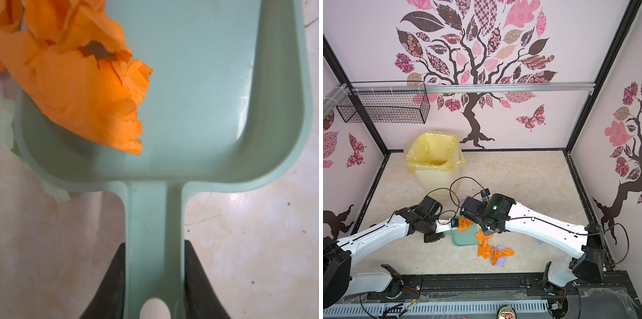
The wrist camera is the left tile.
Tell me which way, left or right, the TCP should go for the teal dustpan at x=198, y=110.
right
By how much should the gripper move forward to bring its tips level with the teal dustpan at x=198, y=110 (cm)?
4.9 centimetres
